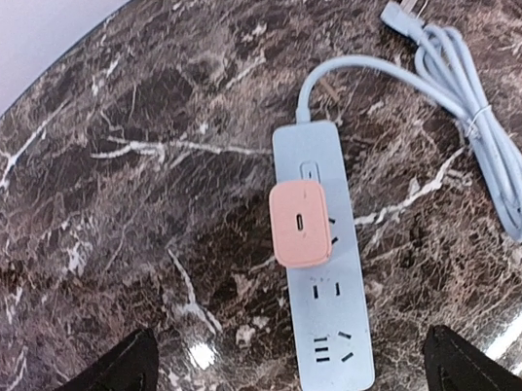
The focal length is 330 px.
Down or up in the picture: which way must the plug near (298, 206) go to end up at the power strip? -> down
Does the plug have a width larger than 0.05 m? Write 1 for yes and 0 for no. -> 0
